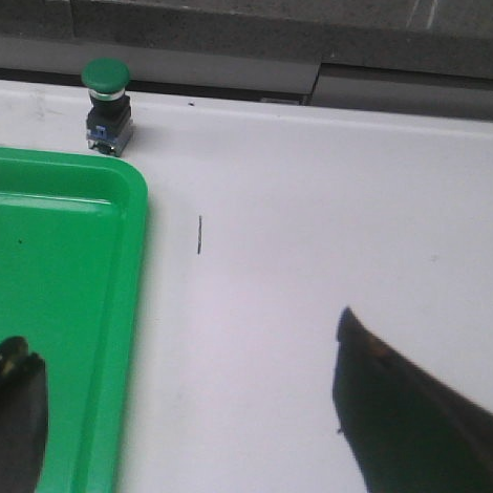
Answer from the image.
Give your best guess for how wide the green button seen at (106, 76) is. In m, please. 0.036 meters wide.
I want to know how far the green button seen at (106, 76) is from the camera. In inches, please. That's 15.8 inches.
